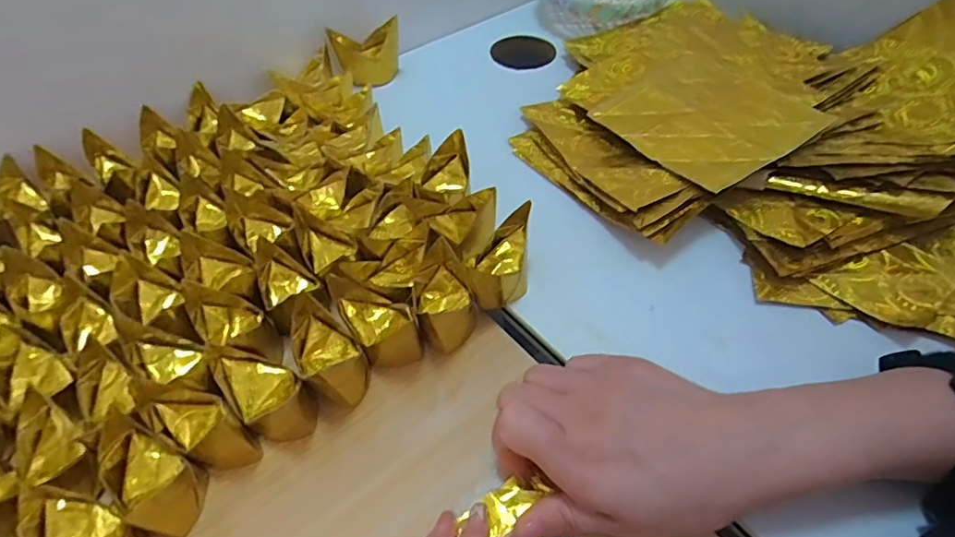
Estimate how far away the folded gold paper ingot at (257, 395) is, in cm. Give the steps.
Edge pixels: (231, 349), (293, 441)
Physical span ≈ 5.8 cm
Span in pixels = √((293 - 231)² + (441 - 349)²) = 111 px
Focal length ≈ 550 px
Distance = focal length × physical span / span in pixels = 550 × 5.8 / 111 = 28.7 cm
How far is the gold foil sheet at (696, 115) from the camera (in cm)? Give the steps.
Edge pixels: (589, 112), (834, 120)
Physical span ≈ 18.0 cm
Span in pixels = √((834 - 589)² + (120 - 112)²) = 245 px
Distance = focal length × physical span / span in pixels = 550 × 18.0 / 245 = 40.4 cm
